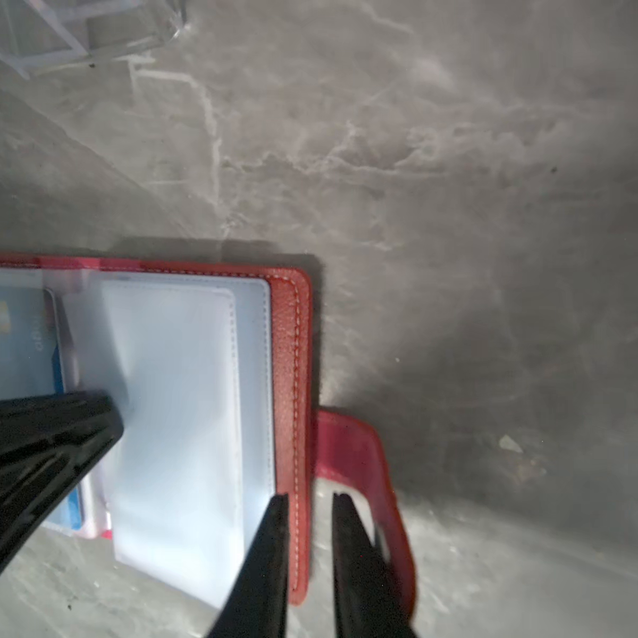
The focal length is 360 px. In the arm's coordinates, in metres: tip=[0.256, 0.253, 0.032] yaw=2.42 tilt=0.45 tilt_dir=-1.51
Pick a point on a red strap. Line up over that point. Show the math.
Red strap: pixel (349, 448)
Going straight down, the gripper lands at: (322, 471)
Gap right in the image ≈ 0.008 m
Gap up in the image ≈ 0.009 m
Image right, in the arm's axes = (cos(yaw), sin(yaw)) = (cos(2.42), sin(2.42)) = (-0.751, 0.661)
Image up, in the arm's axes = (-sin(yaw), cos(yaw)) = (-0.661, -0.751)
Move = gap right · image right + gap up · image up = 0.008 · (-0.751, 0.661) + 0.009 · (-0.661, -0.751) = (-0.012, -0.001) m
New position = tip + move = (0.256, 0.253) + (-0.012, -0.001) = (0.244, 0.252) m
Distance to move = √((-0.012)² + (-0.001)²) = 0.012 m
Already lined up (within 0.02 m)? 0.012 < 0.02, so yes
